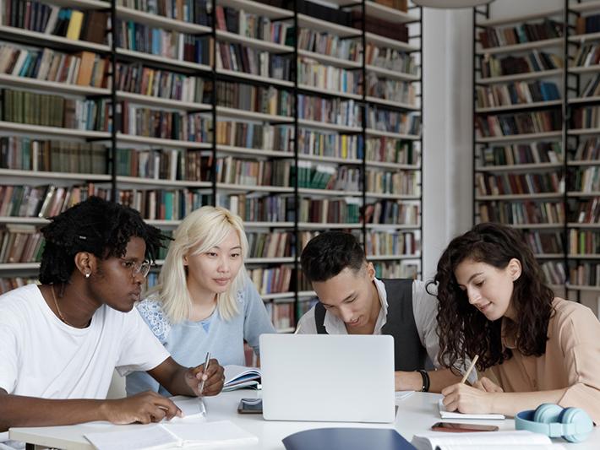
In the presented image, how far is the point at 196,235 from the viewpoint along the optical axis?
2.74m

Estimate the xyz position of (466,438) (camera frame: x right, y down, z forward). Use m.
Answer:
(0.34, 0.44, 1.62)

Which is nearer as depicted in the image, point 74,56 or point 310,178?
point 74,56

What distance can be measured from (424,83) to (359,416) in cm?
571

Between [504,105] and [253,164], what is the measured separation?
2.51 meters

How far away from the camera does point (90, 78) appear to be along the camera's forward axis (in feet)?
15.6

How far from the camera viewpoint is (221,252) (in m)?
2.75

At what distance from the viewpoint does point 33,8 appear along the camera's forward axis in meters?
4.49

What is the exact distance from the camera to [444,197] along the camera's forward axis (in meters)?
7.27

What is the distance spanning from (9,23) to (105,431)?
327cm

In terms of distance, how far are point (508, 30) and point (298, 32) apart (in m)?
2.06

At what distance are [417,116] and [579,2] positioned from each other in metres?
1.62

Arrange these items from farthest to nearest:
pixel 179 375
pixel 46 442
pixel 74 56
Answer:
pixel 74 56
pixel 179 375
pixel 46 442

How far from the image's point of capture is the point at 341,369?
1.84 meters

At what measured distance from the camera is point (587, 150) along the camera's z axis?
6438 mm

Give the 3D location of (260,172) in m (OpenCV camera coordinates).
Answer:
(-0.29, -0.39, 5.83)

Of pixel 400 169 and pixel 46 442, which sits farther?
pixel 400 169

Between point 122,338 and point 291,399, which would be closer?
point 291,399

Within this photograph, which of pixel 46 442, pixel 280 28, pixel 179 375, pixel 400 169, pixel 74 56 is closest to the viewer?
pixel 46 442

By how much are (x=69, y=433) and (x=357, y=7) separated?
5446 mm

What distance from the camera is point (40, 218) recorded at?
4504 mm

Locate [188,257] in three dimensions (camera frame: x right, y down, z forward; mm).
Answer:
(-391, 112, 2770)

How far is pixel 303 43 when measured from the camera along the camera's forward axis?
6125 millimetres
